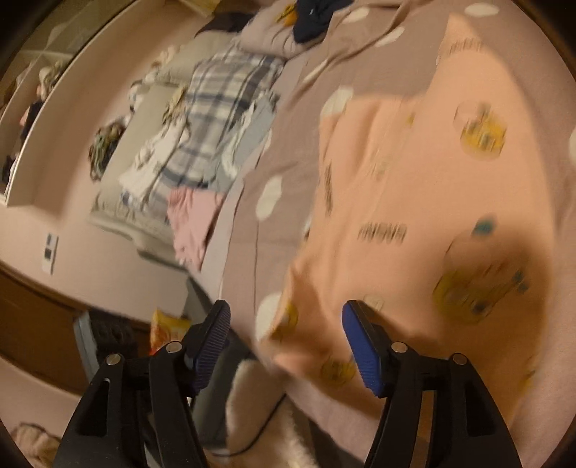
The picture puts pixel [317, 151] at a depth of 268mm.
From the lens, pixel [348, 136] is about 184mm away.
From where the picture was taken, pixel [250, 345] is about 260mm away.
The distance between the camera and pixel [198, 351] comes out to 74mm.
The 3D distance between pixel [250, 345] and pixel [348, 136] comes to 261mm.
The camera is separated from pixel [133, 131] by 706mm.
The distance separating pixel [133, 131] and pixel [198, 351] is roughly 1057mm.
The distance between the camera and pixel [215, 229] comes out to 498mm.
